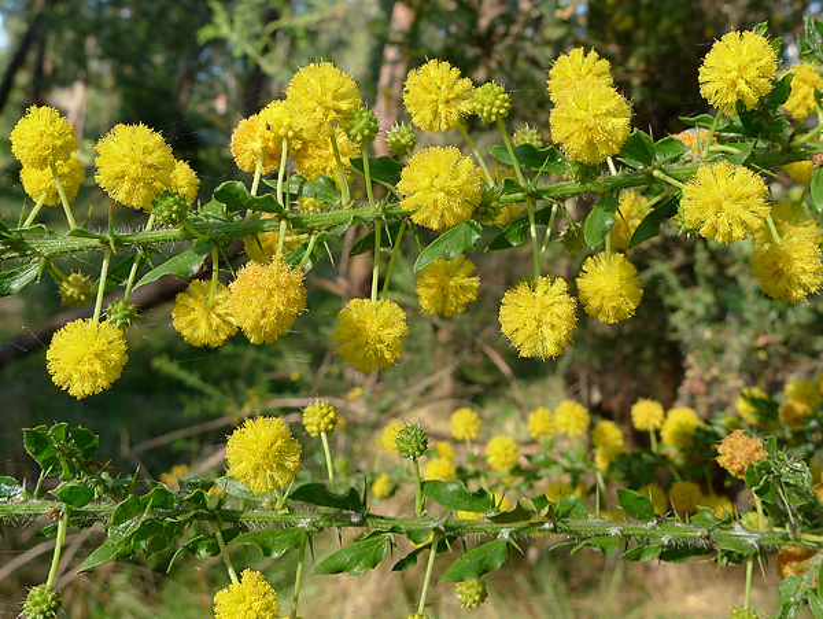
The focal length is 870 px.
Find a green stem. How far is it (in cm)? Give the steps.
Location: (58, 546)
Opposite edges: (50, 586), (66, 505)
Size in the image = sqrt((66 - 50)^2 + (586 - 505)^2) = 83 px
True size: about 1.1 cm
Depth = focal length * true size / size in the image = 870 * 1.1 / 83 = 11.5 cm
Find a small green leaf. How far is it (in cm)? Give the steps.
Location: (179, 265)
Opposite edges: (135, 286), (210, 249)
Size in the image = sqrt((210 - 135)^2 + (286 - 249)^2) = 84 px
True size: about 1.1 cm
Depth = focal length * true size / size in the image = 870 * 1.1 / 84 = 11.4 cm
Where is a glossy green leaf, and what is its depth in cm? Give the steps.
Location: (355, 557)
Opposite edges: (314, 573), (388, 545)
Size in the image = sqrt((388 - 314)^2 + (573 - 545)^2) = 79 px
True size: about 1.1 cm
Depth = focal length * true size / size in the image = 870 * 1.1 / 79 = 12.1 cm
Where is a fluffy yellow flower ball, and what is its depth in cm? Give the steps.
Location: (724, 202)
Opposite edges: (681, 201), (768, 205)
Size in the image = sqrt((768 - 681)^2 + (205 - 201)^2) = 87 px
True size: about 1.1 cm
Depth = focal length * true size / size in the image = 870 * 1.1 / 87 = 11.0 cm
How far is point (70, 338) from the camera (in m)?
0.115
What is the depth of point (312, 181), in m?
0.123
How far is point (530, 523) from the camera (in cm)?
12.9
